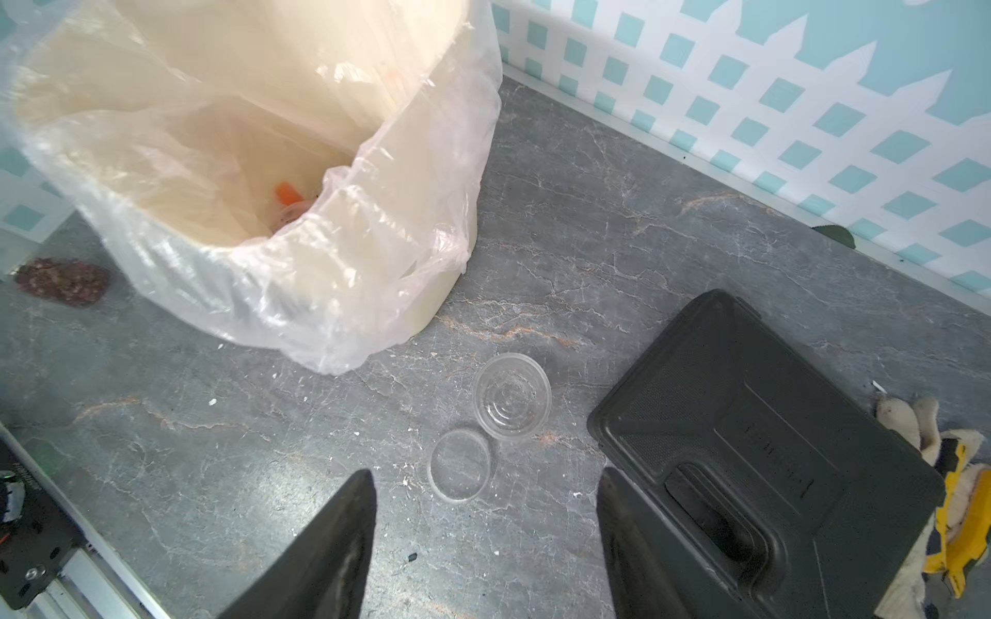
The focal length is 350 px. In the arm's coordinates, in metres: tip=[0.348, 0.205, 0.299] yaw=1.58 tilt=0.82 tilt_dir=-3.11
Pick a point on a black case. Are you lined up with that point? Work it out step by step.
Black case: pixel (750, 428)
Where the gripper would land if lowered vertically: (495, 454)
Offset right in the image ≈ 0.224 m
Offset up in the image ≈ 0.024 m
Image right, in the arm's axes = (cos(yaw), sin(yaw)) = (cos(1.58), sin(1.58)) = (-0.009, 1.000)
Image up, in the arm's axes = (-sin(yaw), cos(yaw)) = (-1.000, -0.009)
Move = offset right × image right + offset up × image up = 0.224 × (-0.009, 1.000) + 0.024 × (-1.000, -0.009) = (-0.026, 0.224) m
Goal = tip + move = (0.348, 0.205) + (-0.026, 0.224) = (0.322, 0.429) m
Distance to move = √((-0.026)² + 0.224²) = 0.226 m
Lined up (within 0.02 m)? 0.226 ≥ 0.02, so no
